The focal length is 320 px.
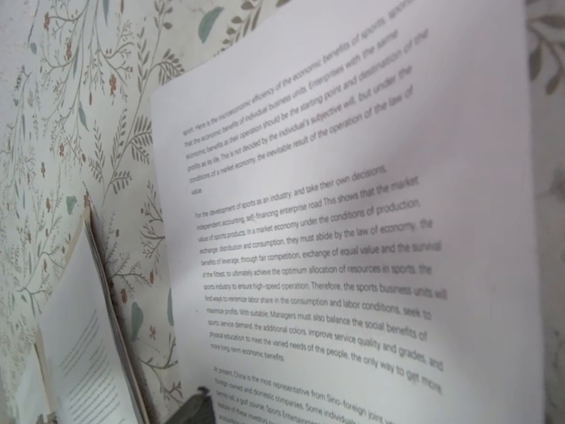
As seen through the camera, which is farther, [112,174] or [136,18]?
[112,174]

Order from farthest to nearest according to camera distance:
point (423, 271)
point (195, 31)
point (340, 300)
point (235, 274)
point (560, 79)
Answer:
point (195, 31) > point (235, 274) > point (340, 300) > point (423, 271) > point (560, 79)

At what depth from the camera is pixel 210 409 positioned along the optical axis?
9.6cm

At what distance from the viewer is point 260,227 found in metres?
0.159

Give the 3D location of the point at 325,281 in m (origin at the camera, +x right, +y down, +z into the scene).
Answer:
(0.019, 0.027, 0.131)

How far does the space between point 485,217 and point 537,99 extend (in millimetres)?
33

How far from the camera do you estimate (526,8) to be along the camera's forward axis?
0.263 feet

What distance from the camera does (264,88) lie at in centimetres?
15.5

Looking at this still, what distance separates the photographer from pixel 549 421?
0.075 metres

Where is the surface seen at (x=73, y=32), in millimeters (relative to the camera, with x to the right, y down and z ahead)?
(-183, -150, 332)

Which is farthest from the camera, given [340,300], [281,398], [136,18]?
[136,18]

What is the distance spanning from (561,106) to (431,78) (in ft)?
0.123

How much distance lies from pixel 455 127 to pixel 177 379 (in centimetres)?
21.8

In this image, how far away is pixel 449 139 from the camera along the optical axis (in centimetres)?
9.5

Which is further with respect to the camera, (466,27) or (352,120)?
(352,120)

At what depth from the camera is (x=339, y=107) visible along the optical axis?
12.5 centimetres

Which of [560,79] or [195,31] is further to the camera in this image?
[195,31]

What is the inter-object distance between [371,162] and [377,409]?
88mm

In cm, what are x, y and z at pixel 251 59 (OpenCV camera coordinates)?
(-1.3, -6.8, 16.1)

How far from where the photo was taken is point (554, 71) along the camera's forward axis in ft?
0.247

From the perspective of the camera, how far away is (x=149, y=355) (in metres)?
0.248

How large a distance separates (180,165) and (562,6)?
19.0 cm

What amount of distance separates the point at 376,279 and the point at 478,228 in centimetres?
4.0
